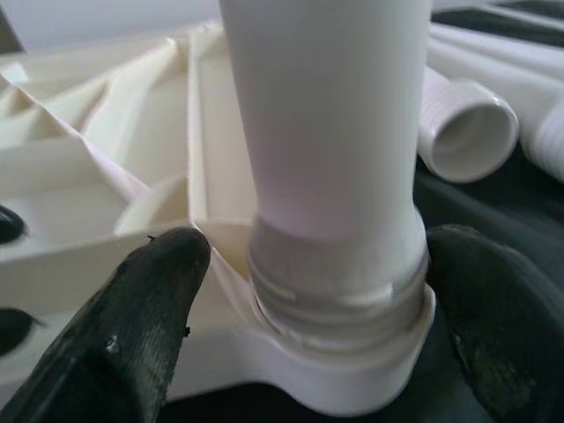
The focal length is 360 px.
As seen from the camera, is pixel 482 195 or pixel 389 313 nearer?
pixel 389 313

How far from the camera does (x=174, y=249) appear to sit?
82mm

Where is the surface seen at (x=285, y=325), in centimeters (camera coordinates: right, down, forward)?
(0.1, 2.9, 8.4)

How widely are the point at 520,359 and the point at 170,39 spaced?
1.026ft

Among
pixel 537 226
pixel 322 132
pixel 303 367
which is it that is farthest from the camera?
pixel 537 226

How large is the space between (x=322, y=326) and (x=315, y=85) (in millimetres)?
53

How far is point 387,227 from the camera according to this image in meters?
0.075

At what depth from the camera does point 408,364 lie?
0.279 ft

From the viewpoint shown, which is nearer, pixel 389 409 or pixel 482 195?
pixel 389 409

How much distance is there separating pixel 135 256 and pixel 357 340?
0.175 ft

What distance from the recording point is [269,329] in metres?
0.087

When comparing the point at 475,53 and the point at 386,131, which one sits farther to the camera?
the point at 475,53

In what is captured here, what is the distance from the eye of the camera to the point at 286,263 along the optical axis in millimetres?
77

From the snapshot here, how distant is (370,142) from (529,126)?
0.141m

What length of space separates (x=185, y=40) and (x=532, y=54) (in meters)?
0.248

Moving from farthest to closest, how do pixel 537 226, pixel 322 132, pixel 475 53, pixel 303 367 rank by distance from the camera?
1. pixel 475 53
2. pixel 537 226
3. pixel 303 367
4. pixel 322 132

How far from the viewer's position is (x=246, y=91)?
6.1 centimetres

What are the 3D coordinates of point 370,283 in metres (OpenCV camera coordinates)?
(0.020, 0.017, 0.077)

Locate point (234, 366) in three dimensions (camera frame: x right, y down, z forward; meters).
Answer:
(-0.013, 0.047, 0.102)

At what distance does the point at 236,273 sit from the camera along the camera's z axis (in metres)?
0.099

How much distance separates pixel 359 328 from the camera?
0.263 ft

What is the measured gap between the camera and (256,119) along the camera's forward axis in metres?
0.062

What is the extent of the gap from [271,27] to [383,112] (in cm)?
2.3
